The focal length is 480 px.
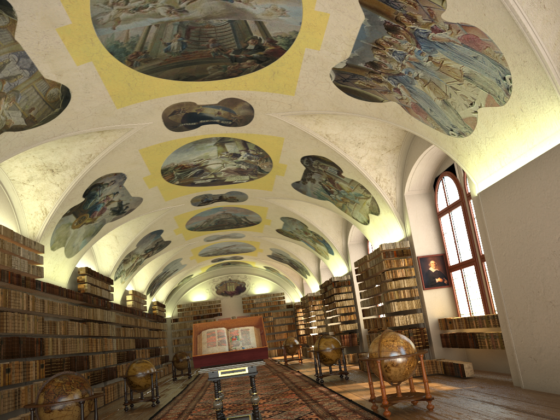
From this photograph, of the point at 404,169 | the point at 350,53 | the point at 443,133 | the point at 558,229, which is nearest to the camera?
the point at 558,229

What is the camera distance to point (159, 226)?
21687 millimetres

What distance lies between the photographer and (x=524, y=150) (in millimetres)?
8613

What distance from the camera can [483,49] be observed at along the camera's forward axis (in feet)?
26.2

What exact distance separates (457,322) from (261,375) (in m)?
10.4

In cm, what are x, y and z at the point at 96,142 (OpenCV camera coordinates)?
(-478, -201, 1264)

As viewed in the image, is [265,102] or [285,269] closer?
[265,102]

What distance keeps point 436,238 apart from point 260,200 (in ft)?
28.1

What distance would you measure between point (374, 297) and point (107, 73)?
33.9 feet

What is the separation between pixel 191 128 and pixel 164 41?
4.09m

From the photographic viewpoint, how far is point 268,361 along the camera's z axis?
30.5 m

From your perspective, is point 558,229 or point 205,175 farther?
point 205,175

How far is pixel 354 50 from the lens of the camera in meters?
9.60

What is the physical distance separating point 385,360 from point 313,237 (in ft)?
50.3

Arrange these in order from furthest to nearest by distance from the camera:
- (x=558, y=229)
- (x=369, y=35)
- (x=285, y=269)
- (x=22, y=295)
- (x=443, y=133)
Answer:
(x=285, y=269) → (x=22, y=295) → (x=443, y=133) → (x=369, y=35) → (x=558, y=229)

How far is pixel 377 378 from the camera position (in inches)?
558

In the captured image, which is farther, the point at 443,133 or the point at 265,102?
the point at 265,102

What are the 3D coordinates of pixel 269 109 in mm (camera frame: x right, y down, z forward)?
(-279, -2894, 12687)

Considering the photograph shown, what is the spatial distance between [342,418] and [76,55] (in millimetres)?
8251

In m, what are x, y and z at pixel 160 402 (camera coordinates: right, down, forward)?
(-3.74, 5.73, 15.18)

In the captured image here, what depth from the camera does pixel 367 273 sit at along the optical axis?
53.6 feet

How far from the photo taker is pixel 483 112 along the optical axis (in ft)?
29.7

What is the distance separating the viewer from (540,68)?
743 centimetres
